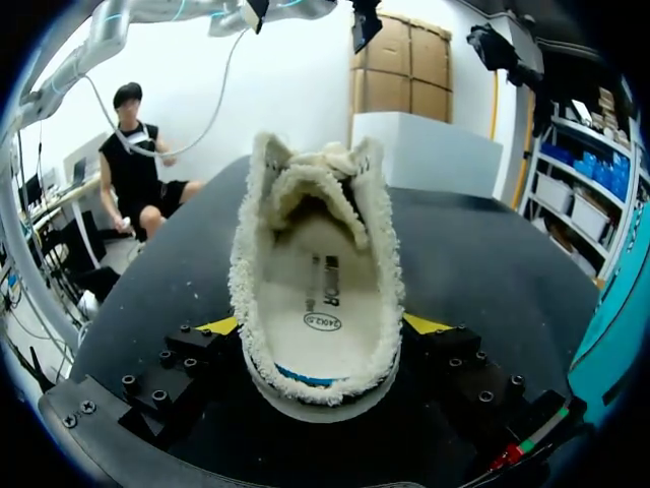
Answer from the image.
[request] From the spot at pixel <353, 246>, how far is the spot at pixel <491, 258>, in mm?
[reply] 181 millimetres
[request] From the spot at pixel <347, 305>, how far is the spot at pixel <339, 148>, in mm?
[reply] 141 millimetres
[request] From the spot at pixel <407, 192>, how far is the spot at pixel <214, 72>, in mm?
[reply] 1606 millimetres
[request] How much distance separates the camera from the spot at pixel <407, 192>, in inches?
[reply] 14.1 inches
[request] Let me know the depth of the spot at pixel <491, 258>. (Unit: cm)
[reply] 19.1 centimetres
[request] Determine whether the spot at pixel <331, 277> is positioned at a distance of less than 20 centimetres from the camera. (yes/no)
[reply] yes
